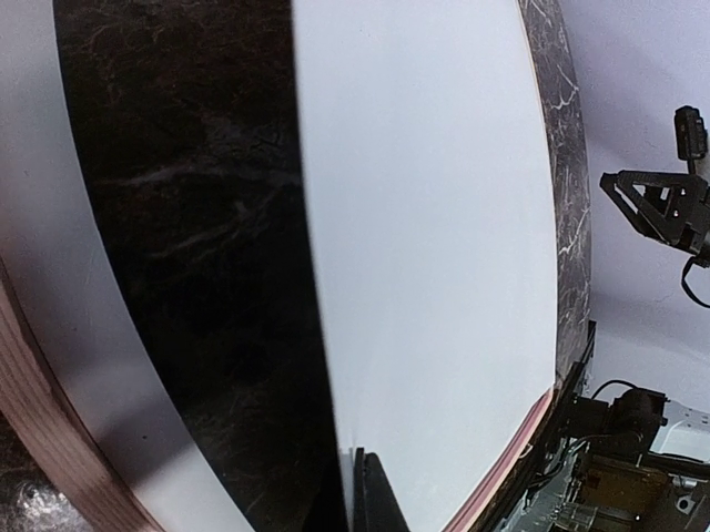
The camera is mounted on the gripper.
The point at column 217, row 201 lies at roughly 10.8 cm from the camera.
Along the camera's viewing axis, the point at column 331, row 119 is 12.9 cm out.
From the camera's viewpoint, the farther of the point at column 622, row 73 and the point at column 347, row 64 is the point at column 622, row 73.
